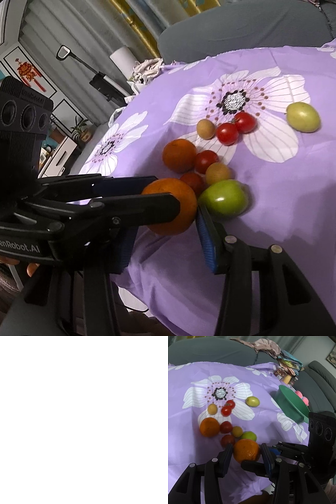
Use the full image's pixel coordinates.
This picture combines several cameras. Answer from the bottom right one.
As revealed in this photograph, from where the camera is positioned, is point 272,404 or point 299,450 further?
point 272,404

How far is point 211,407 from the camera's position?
173mm

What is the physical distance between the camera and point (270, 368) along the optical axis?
607 millimetres

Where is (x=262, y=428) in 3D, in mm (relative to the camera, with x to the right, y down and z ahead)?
(29, 25, 225)

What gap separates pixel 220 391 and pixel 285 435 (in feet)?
0.808

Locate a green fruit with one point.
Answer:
(249, 436)

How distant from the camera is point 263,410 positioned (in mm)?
261

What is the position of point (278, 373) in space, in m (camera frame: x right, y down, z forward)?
(0.258, -0.440, 0.629)

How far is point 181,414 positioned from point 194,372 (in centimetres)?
24.7

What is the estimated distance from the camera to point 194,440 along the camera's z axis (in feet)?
0.372

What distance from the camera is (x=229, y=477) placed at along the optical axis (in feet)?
0.343

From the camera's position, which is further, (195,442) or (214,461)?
(195,442)

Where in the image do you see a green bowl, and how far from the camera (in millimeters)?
(290, 406), 248 millimeters

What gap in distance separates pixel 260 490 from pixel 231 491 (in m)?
0.074

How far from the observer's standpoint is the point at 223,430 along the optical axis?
6.30 inches

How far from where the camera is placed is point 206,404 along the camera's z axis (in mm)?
187

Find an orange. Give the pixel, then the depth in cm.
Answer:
(246, 451), 10.3 cm

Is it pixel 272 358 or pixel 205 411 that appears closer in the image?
pixel 205 411

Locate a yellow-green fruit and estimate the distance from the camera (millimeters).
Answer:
(252,401), 248 millimeters

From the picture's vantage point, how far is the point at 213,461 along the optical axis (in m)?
0.068

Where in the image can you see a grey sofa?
(209, 351)

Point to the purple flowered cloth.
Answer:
[176, 433]

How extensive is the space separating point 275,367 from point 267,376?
0.229 metres
